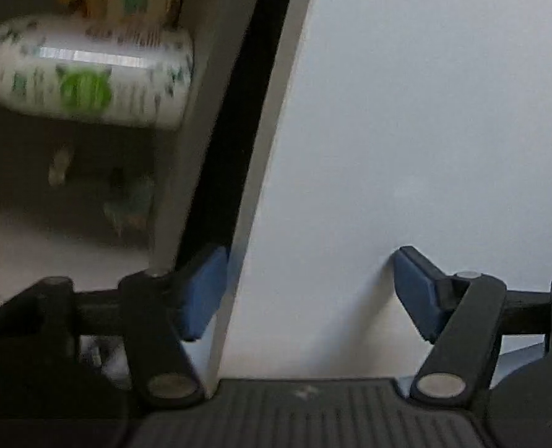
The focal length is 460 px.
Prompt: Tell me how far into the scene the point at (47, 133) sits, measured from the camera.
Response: The point at (47, 133) sits about 60.5 cm away.

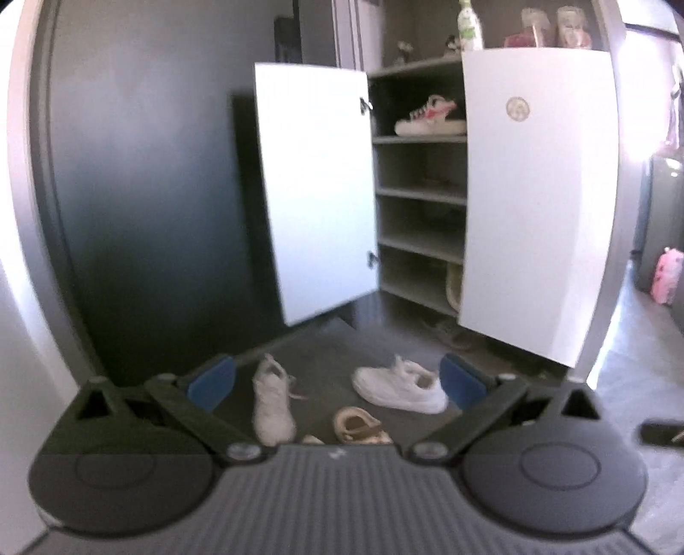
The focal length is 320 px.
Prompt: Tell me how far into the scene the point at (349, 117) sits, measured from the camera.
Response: The point at (349, 117) sits about 90.8 cm away.

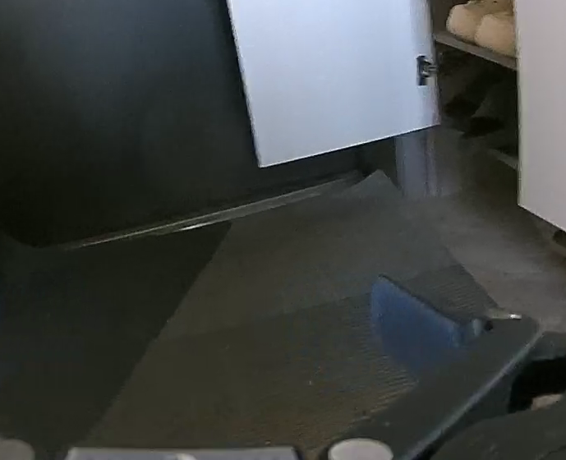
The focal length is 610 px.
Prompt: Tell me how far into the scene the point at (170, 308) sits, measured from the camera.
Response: The point at (170, 308) sits about 115.9 cm away.

